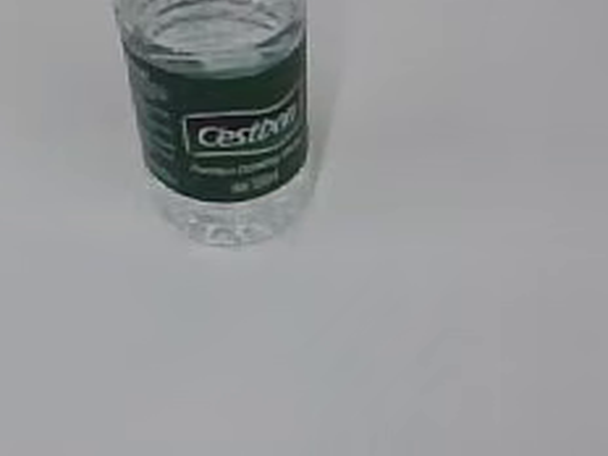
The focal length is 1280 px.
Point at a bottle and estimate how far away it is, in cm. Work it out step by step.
Location: (216, 45)
Endpoints: (113, 10), (307, 2)
Span in pixels = sqrt((307 - 113)^2 + (10 - 2)^2) = 194 px
Physical span ≈ 5.9 cm
Distance from the camera = focal length * physical span / span in pixels = 1280 * 5.9 / 194 = 38.9 cm
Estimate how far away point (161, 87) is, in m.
0.399
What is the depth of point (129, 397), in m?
0.412
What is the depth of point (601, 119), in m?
0.483
